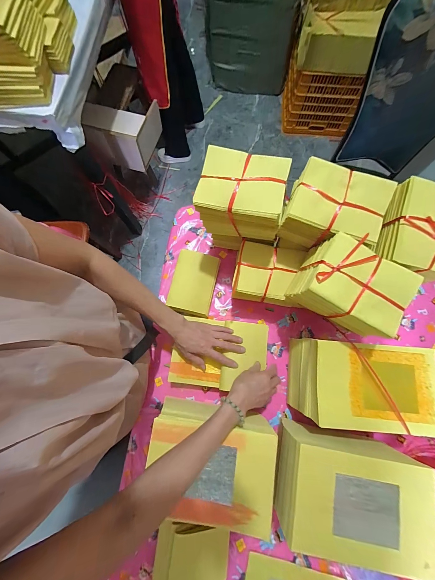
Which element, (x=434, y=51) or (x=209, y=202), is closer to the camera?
(x=209, y=202)

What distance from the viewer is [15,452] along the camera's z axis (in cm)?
18.3

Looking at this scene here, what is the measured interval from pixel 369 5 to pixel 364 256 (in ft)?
4.621

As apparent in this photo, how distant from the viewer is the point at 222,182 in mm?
422

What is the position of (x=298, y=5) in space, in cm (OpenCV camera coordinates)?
(41.4, -145.6, 116.1)

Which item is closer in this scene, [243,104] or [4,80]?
[4,80]

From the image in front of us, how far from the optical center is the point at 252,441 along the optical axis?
1.388ft

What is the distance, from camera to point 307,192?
0.410 m

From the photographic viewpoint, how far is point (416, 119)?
30.36 inches

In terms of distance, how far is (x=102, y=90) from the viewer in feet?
4.045

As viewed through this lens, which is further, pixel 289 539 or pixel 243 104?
pixel 243 104

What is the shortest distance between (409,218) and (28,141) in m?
1.730

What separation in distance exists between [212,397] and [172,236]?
0.460 meters

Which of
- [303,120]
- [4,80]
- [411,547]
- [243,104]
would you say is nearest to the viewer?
[411,547]

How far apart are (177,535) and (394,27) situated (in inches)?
52.89

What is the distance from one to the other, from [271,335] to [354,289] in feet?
0.904

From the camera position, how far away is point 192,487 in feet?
1.346

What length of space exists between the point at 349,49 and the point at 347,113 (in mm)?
333

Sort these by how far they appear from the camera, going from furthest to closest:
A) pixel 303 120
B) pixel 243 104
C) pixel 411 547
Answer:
pixel 243 104 → pixel 303 120 → pixel 411 547

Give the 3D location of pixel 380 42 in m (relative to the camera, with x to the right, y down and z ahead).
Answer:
(0.492, -0.745, 0.684)

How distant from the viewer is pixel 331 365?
0.450 metres

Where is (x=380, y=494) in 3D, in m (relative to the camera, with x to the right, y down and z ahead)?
(0.276, 0.347, 0.385)

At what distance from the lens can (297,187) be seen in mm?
416
